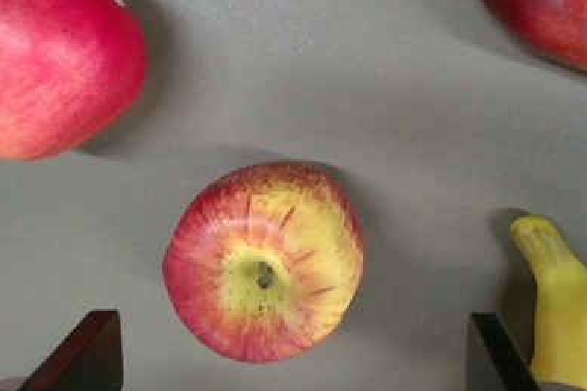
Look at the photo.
Which side edge of the image does the red round fruit at (x=26, y=52) fail to be nearer to than the apple at (x=264, y=261), left or right?

right

Suppose the camera were aimed squarely at the apple at (x=264, y=261). Which way, right or left, should it pan to center the red round fruit at (x=26, y=52)?

left

If you rotated this photo by 180 degrees, would the red round fruit at (x=26, y=52) be the lower of the two, compared with the apple at (x=264, y=261)?

yes

